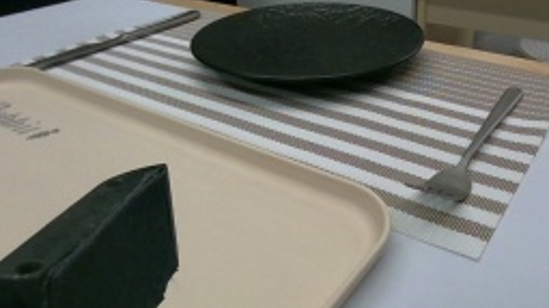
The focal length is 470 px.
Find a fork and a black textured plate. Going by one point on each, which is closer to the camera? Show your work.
Fork: at (451, 182), depth ≈ 26.4 cm
Black textured plate: at (315, 42), depth ≈ 44.3 cm
Depths: 26.4 < 44.3
Closer to the camera: fork
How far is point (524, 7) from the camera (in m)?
1.37
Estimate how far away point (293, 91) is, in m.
0.37
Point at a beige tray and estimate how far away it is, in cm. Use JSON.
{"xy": [283, 229], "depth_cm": 23.2}
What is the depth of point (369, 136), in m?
0.31
